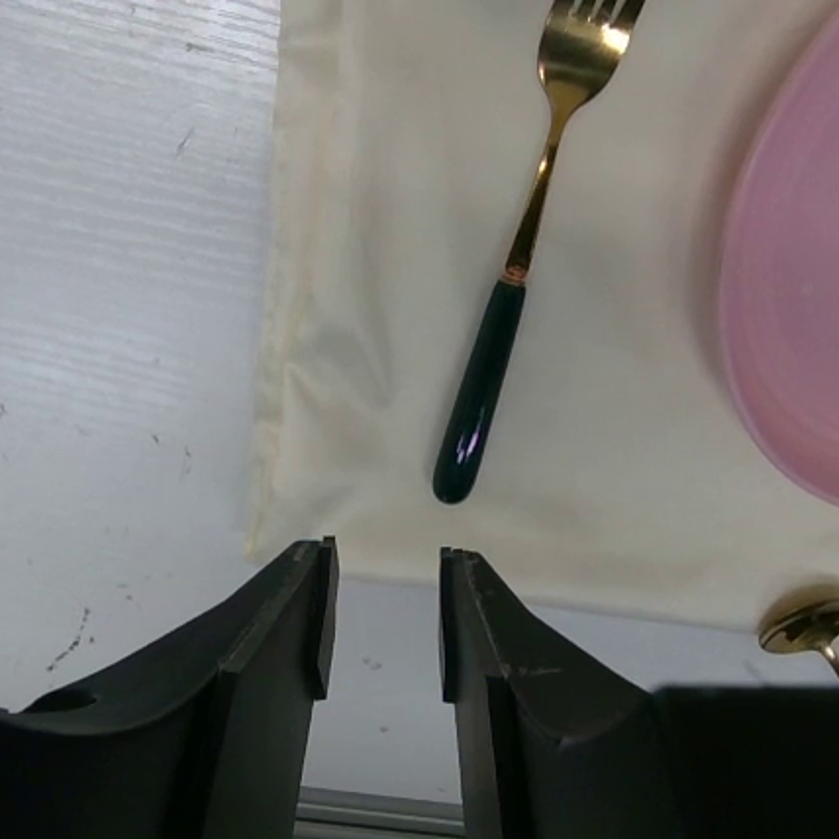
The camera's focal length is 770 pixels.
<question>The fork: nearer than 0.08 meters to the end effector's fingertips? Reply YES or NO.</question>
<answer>NO</answer>
